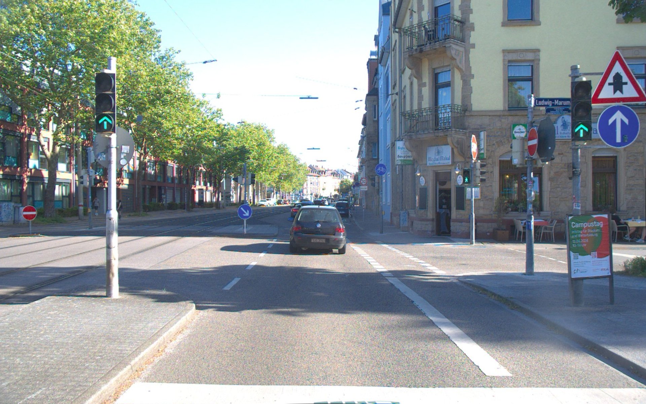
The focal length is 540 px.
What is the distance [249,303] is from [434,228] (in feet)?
56.2

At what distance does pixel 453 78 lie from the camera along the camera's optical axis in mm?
23326

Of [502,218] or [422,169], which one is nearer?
[502,218]

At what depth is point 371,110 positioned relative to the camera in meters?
54.1

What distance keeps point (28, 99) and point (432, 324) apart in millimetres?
37318

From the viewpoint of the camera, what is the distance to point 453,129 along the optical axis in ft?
76.2

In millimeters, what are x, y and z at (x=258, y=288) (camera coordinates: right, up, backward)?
(-1222, -1496, -9506)

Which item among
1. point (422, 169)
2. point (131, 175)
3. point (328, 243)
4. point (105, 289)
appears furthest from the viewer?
point (131, 175)

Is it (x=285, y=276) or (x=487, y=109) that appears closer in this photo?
(x=285, y=276)

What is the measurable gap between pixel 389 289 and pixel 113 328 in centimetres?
512

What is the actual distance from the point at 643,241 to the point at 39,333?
2164 centimetres

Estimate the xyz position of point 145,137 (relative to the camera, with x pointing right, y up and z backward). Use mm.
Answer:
(-18129, 5827, -53904)

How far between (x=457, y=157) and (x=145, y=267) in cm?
1495

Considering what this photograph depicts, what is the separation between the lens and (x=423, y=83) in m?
24.5

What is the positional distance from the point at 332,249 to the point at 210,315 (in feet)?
27.8

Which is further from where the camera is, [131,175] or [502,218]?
[131,175]

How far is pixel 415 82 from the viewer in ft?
85.4

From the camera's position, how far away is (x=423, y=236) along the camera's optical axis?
24.2 metres

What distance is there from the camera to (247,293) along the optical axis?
9.02 metres

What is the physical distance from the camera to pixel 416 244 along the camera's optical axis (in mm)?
20723

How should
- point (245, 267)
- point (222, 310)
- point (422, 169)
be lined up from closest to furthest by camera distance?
point (222, 310) → point (245, 267) → point (422, 169)

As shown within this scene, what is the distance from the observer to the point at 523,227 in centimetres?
2169

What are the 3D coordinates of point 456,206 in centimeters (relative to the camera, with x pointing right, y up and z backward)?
(551, -31, -2329)
